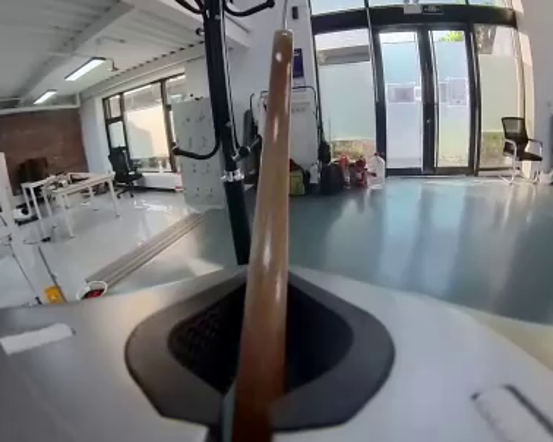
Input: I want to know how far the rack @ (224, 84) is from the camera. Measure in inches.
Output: 16.4
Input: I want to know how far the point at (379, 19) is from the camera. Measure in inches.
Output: 86.3
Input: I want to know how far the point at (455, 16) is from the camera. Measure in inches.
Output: 70.4
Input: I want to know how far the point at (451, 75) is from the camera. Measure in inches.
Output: 90.7
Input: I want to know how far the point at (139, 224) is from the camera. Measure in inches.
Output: 120.7
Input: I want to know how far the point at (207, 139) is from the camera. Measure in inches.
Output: 127.6
